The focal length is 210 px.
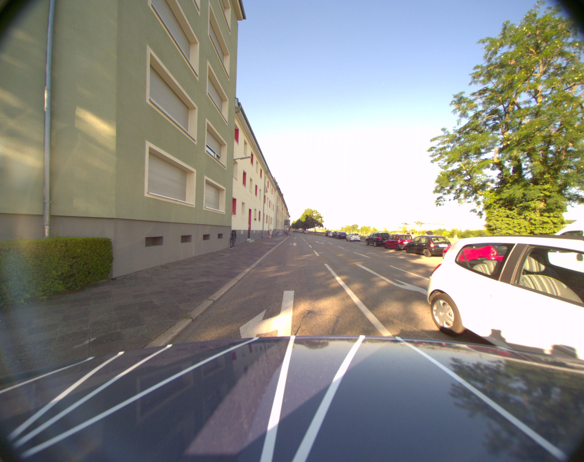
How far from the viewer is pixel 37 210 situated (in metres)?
4.55

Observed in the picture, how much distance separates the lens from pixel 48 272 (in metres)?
3.80

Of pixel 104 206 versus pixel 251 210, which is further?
pixel 251 210

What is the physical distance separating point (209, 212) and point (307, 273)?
21.8ft

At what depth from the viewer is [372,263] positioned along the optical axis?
10.5 m

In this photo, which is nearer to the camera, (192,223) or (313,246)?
(192,223)

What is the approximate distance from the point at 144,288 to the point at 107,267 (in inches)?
37.7

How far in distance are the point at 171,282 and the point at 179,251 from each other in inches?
109

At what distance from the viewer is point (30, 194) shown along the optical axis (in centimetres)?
448

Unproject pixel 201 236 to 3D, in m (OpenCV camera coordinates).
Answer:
(-4.63, 0.16, 10.35)

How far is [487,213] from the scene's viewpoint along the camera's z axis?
51.0ft

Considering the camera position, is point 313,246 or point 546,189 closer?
point 546,189

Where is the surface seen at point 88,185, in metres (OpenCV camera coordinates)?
(-4.98, -1.15, 4.99)

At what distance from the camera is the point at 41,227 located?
14.8 feet

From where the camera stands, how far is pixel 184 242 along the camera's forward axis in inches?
367

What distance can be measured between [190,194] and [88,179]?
433 cm

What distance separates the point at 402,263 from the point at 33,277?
526 inches

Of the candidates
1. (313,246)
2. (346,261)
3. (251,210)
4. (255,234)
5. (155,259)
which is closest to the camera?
(155,259)

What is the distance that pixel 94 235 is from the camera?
5.11 m

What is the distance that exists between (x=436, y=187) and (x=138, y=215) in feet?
69.5

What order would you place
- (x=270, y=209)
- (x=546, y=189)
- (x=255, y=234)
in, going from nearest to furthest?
(x=546, y=189) < (x=255, y=234) < (x=270, y=209)

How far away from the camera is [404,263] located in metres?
11.1

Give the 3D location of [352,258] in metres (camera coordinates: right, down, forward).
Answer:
(3.63, 1.52, 12.46)
